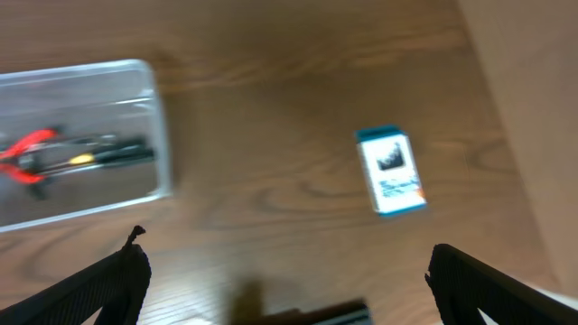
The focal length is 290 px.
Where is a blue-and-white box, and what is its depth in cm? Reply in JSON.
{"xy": [392, 177], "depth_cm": 47.2}
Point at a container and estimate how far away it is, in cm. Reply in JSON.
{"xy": [91, 99], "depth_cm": 44.3}
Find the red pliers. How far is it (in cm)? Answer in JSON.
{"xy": [39, 135], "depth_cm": 42.9}
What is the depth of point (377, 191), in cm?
46.6
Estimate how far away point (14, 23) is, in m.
0.455
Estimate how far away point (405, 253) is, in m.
0.476
